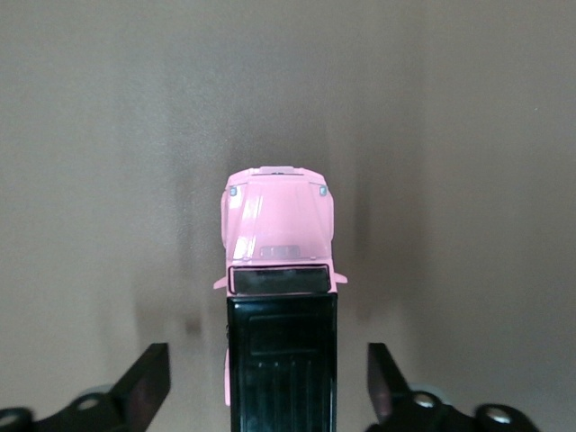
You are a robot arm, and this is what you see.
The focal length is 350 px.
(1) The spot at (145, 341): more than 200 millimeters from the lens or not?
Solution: No
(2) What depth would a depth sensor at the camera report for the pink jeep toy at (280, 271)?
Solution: 135 millimeters
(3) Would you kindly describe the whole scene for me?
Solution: A pink toy vehicle with a black roof sits on a plain greyish surface, seen from above. Two dark gripper fingers reach in from the lower left and lower right, one on either side of the toy. Soft reflections and shadows show on the surface around it.
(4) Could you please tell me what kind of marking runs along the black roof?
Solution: Parallel raised ridges
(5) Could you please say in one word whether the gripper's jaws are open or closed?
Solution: Open
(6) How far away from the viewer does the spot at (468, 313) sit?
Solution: 184 millimeters
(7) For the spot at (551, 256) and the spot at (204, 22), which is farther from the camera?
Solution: The spot at (551, 256)
